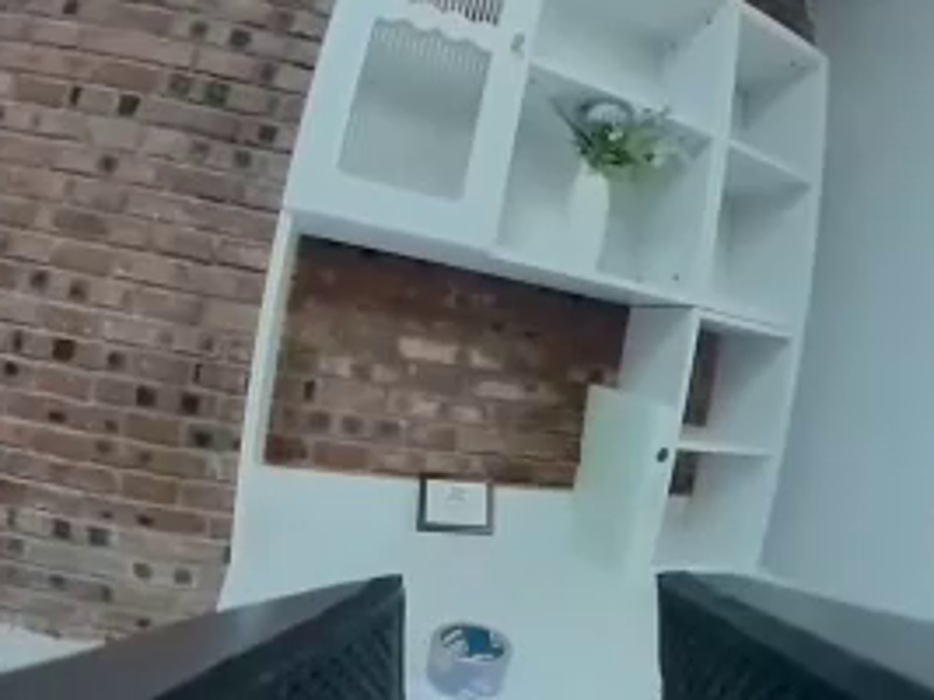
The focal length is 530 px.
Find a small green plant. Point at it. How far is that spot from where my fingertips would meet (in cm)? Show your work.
Where the fingertips would meet: at (574, 555), depth: about 11.0 cm
Small green plant: at (627, 141), depth: about 87.8 cm
Ahead = object depth - fingertip depth = 87.8 - 11.0 = 76.8 cm
Right of the fingertips: about 14.6 cm
Down from the fingertips: about -34.7 cm
Total distance = sqrt(ahead^2 + right^2 + down^2) = sqrt(76.8^2 + 14.6^2 + (-34.7)^2) = 85.5 cm
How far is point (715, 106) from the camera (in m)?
0.99
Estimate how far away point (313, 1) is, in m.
0.99
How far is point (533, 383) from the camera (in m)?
1.20
